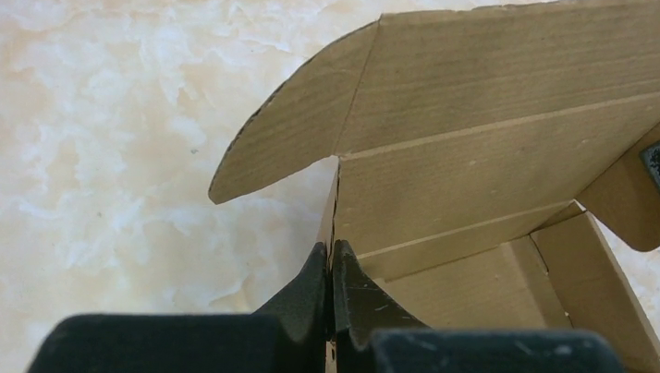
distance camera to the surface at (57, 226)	215 mm
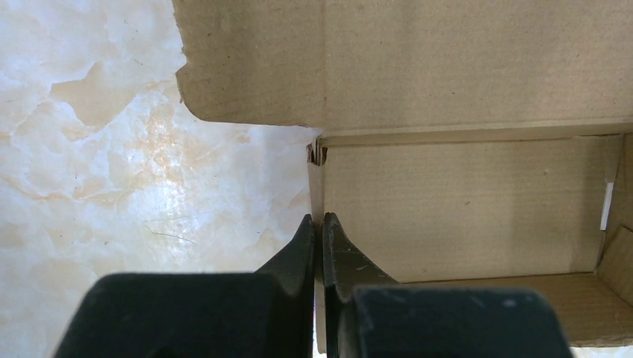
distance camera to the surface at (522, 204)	189 mm
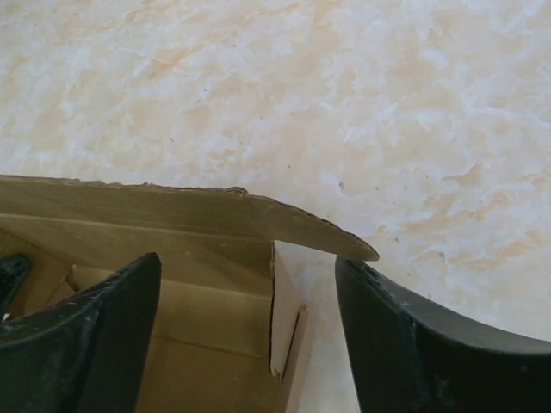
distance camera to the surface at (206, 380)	241 mm
